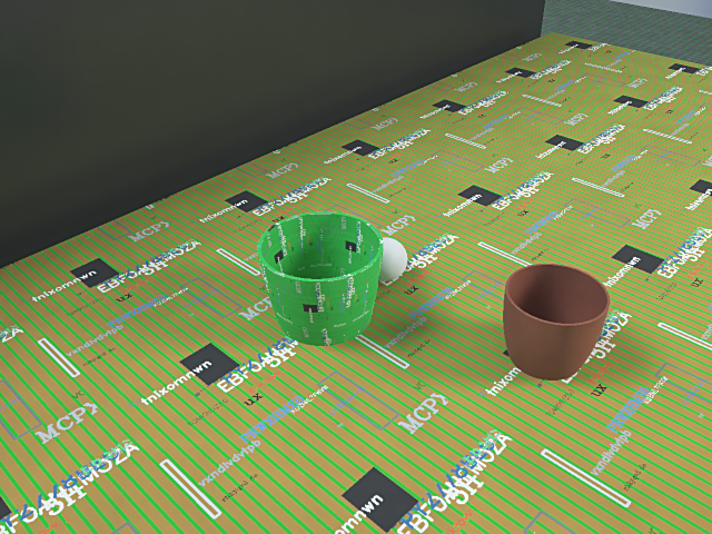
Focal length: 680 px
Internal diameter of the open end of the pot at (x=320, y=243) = 10.3 cm
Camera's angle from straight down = 55°
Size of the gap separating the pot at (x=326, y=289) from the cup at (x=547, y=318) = 10.5 cm
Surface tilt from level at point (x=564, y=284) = 87°
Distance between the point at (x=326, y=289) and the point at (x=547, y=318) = 20.2 cm
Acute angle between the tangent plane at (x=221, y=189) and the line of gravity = 90°
